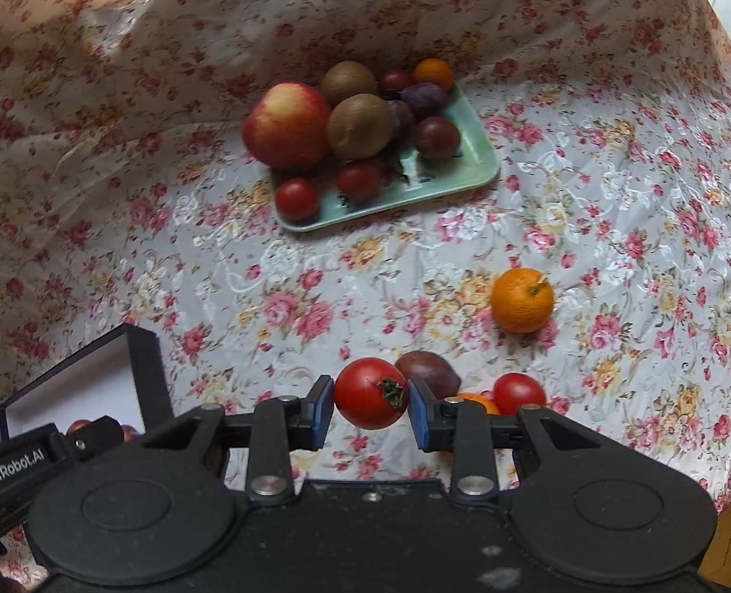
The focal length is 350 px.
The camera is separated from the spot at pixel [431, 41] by 25.6cm.
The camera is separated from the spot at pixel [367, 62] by 27.5cm.
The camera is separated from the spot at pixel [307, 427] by 9.2cm.
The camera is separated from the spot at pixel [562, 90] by 27.3cm.
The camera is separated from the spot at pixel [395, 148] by 27.5cm.
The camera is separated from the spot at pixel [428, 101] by 25.6cm.
